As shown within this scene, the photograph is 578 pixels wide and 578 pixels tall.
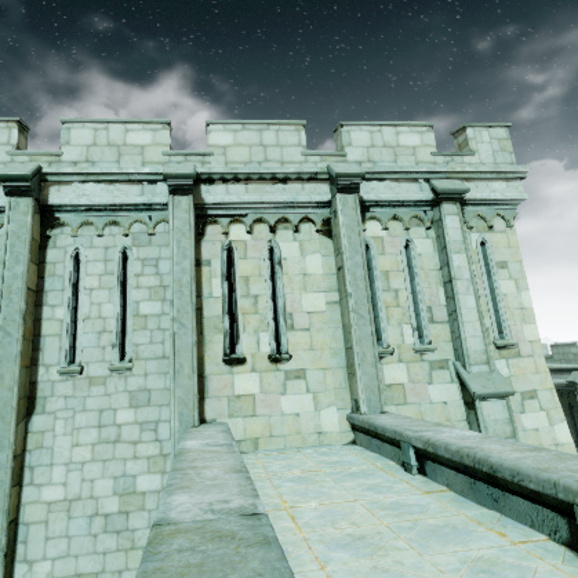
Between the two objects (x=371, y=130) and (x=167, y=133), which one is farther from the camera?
(x=371, y=130)

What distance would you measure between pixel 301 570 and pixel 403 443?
3.41 meters

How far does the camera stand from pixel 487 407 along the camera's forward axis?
31.3 feet

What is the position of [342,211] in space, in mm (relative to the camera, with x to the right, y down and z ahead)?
(1162, -1740, 9680)

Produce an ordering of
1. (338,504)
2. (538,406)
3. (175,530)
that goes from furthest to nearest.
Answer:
(538,406) > (338,504) > (175,530)

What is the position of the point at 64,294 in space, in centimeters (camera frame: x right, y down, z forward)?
(-462, 9, 882)

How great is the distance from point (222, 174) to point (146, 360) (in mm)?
4272

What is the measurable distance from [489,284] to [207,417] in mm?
7148

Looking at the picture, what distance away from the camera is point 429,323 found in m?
10.2

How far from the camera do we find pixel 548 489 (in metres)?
4.10

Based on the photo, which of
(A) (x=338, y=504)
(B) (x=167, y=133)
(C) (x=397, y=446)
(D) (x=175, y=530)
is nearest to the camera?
(D) (x=175, y=530)

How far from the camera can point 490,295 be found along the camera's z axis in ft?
34.9

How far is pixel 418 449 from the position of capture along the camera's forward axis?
6.53m

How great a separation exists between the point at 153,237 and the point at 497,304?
7972 mm

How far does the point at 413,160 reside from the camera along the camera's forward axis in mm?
10620

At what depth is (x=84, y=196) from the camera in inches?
355

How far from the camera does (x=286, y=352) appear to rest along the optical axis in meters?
9.48

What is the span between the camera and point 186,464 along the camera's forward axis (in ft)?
17.1

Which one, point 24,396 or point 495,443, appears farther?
point 24,396

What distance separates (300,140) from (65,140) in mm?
5287

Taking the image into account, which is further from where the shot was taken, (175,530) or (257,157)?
(257,157)

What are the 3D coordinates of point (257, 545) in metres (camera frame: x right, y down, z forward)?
(-0.20, 1.51, 2.80)

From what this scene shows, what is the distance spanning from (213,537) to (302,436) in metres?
6.43
